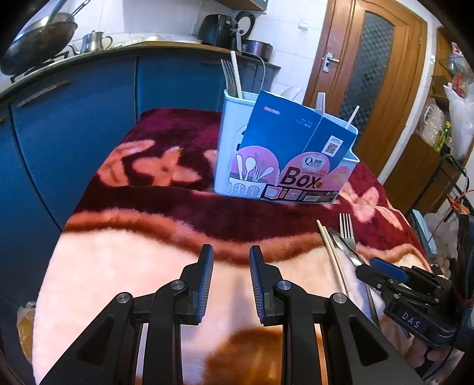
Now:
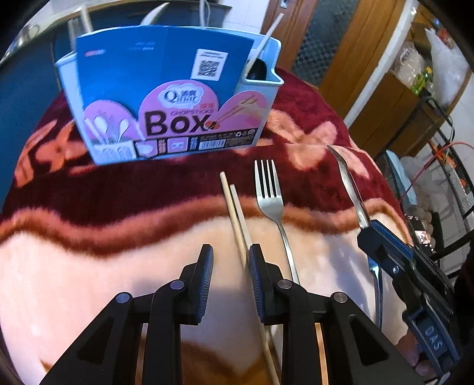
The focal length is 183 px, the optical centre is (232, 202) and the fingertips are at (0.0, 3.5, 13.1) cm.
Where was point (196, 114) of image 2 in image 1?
[315, 175]
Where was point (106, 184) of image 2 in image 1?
[241, 211]
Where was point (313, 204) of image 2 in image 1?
[371, 245]
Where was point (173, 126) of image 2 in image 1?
[299, 181]
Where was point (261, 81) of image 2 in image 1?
[350, 160]
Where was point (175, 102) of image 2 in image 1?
[308, 165]
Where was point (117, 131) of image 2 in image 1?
[259, 173]
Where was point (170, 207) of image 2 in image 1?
[294, 237]
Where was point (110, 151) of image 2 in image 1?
[242, 187]
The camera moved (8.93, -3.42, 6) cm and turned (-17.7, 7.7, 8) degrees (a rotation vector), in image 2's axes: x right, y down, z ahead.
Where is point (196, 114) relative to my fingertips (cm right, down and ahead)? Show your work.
Same point in image 1: (315, 175)
Lens distortion: too large to triangulate
Depth ≈ 13.0 cm
Right of the camera ≈ -2.9 cm
Down from the camera ≈ -7.0 cm
Offset = (right, down, depth) - fingertips = (-2.9, -7.0, 13.0) - (0.0, 3.5, 13.1) = (-2.9, -10.5, -0.1) cm
Between the fingers? no
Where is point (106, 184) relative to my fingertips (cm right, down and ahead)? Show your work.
Same point in image 1: (241, 211)
Lens distortion: too large to triangulate
Depth ≈ 13.4 cm
Right of the camera ≈ -11.3 cm
Down from the camera ≈ -1.7 cm
Offset = (right, down, depth) - fingertips = (-11.3, -1.7, 13.4) - (0.0, 3.5, 13.1) = (-11.3, -5.2, 0.3) cm
Between the fingers? no
